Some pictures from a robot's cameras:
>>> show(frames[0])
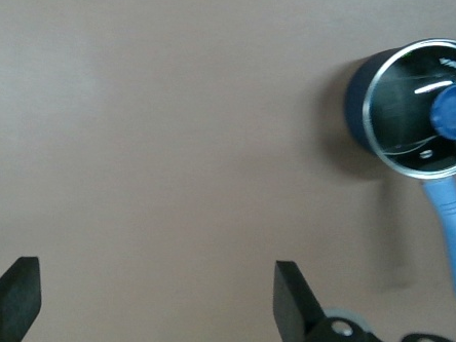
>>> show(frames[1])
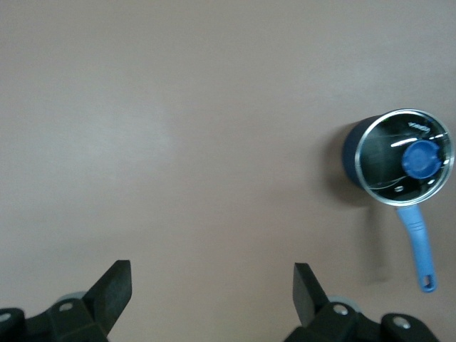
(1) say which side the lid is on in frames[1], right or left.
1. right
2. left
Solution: 1
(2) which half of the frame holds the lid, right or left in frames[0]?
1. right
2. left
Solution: 1
